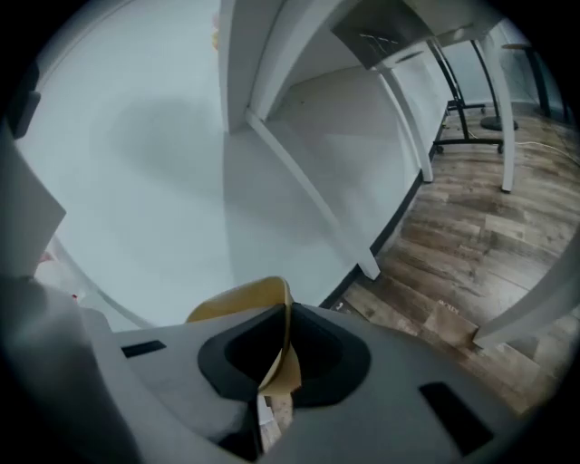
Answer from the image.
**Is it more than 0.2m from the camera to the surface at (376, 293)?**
Yes.

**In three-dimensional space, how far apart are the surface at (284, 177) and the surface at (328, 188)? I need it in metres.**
0.129m.

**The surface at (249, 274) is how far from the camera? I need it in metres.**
0.411m.

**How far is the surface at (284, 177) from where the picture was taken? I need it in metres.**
0.373m.

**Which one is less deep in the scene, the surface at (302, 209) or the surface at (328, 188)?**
The surface at (328, 188).

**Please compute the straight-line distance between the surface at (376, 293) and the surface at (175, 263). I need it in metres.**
0.738m.

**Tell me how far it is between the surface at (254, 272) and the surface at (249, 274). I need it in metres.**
0.015m.

